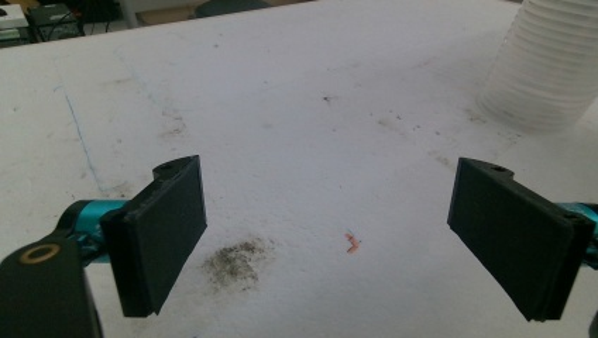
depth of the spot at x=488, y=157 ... 8 inches.
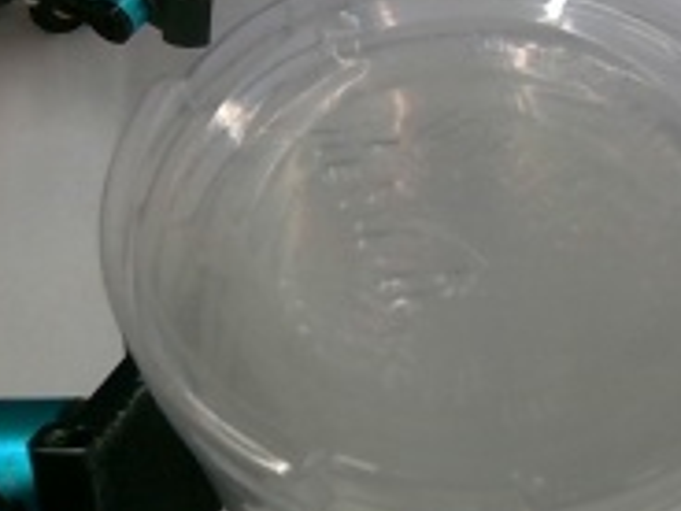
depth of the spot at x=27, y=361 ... 11 inches.
